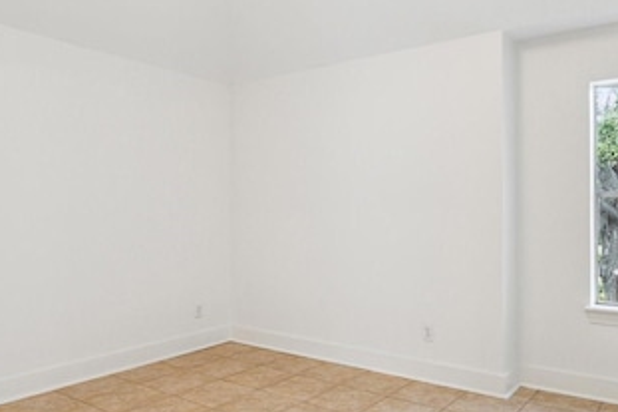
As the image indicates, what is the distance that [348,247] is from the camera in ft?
14.2

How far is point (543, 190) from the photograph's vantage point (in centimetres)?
356

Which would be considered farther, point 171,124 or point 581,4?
point 171,124

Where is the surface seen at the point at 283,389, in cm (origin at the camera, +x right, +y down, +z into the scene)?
(-17, 137, 375)

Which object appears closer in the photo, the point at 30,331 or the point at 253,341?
the point at 30,331

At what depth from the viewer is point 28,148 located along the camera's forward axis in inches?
151

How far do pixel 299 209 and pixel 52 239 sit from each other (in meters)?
1.97

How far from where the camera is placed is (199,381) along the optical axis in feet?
13.1

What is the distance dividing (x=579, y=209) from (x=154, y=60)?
365 cm

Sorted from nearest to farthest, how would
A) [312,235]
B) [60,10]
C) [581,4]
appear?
[581,4], [60,10], [312,235]

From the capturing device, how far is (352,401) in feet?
11.4

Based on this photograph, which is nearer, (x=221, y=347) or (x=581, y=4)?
(x=581, y=4)

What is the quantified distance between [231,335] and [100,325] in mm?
1377

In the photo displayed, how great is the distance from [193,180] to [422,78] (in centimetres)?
234

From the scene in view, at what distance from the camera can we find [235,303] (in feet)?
17.1

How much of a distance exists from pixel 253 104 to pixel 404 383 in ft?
9.74

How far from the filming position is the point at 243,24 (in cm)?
450

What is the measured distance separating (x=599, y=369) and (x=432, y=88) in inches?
92.1

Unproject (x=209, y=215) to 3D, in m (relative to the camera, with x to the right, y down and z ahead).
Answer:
(-0.94, 0.11, 5.07)

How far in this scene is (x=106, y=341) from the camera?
4.24 m

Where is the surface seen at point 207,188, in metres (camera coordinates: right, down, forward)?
(-0.95, -0.16, 5.06)

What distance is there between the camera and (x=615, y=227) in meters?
3.40

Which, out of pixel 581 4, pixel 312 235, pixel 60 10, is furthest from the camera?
pixel 312 235
